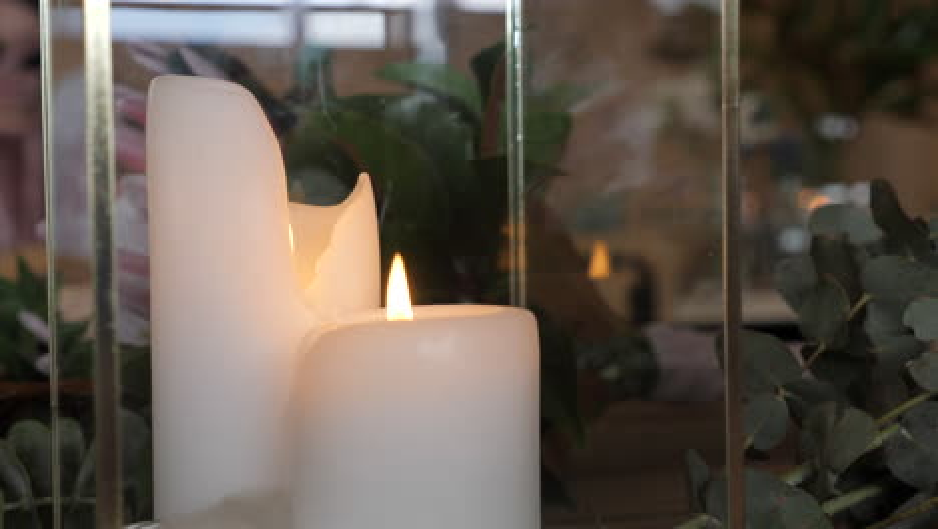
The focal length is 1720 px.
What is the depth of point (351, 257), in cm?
56.7
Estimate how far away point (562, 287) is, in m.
0.69
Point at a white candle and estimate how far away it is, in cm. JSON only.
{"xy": [233, 289], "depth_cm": 52.5}
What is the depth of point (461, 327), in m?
0.51
